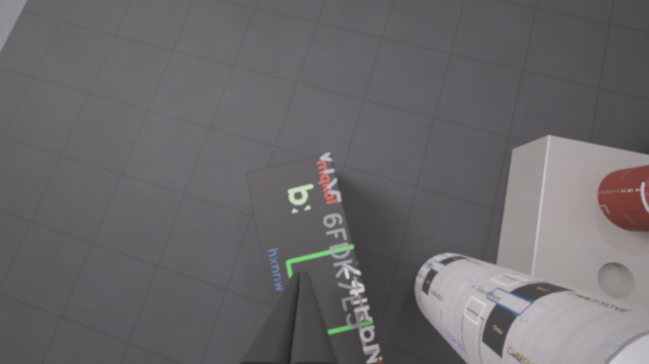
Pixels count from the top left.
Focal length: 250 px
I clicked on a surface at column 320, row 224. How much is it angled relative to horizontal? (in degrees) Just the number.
0

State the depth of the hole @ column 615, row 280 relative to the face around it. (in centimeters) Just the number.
0.7

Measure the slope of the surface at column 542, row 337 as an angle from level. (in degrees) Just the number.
90

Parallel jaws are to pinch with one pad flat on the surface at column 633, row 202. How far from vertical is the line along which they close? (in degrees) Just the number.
90

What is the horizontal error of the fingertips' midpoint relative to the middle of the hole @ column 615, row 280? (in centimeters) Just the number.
18.2

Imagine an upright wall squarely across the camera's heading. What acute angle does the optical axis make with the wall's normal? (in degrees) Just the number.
81

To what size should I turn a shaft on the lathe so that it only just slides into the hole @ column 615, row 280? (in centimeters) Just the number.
2.0

